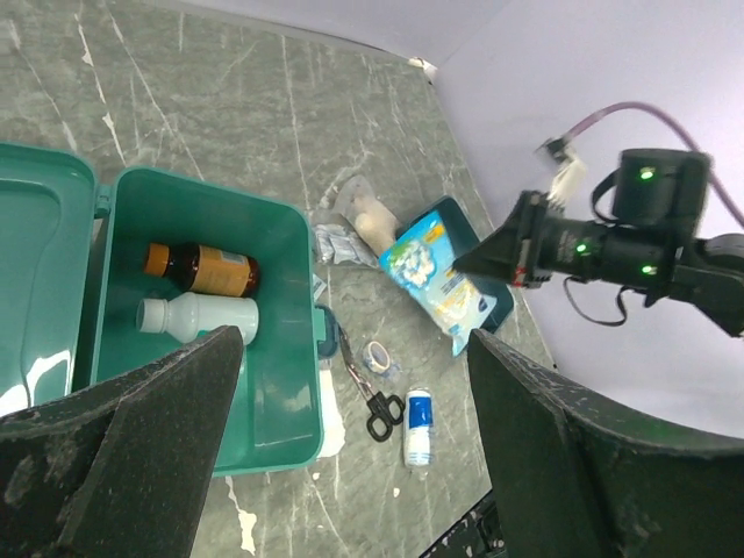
the brown bottle at pixel x=198, y=267 actual length: 4.0 inches.
required jaw opening for the brown bottle at pixel x=198, y=267: 1.7 inches.
est. distance the brown bottle at pixel x=198, y=267 to the white bottle at pixel x=190, y=314: 1.8 inches.
deeper object, the brown bottle at pixel x=198, y=267 vs the blue packet at pixel x=420, y=260: The blue packet.
